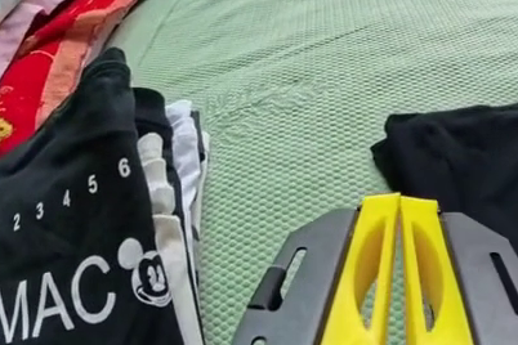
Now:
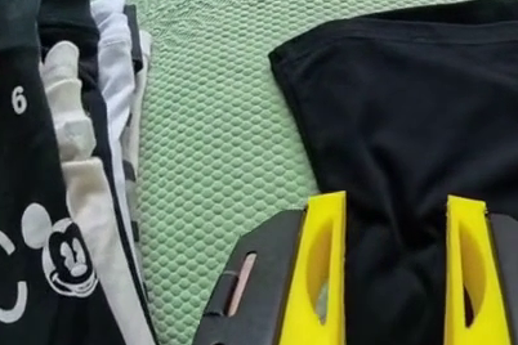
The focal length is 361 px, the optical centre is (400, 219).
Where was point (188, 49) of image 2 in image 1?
[239, 147]
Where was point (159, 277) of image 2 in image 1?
[211, 316]
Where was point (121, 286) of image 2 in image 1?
[186, 306]
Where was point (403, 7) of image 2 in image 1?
[404, 111]
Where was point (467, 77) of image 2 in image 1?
[454, 160]
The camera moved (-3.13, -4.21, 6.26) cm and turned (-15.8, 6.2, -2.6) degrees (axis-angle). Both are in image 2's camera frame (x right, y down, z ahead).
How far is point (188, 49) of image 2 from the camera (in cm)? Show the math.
Match in image 1: (239, 147)
Lens distortion: too large to triangulate
Depth: about 26.1 cm
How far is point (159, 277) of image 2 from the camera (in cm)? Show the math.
Match in image 1: (211, 316)
Lens distortion: too large to triangulate
Depth: about 21.8 cm
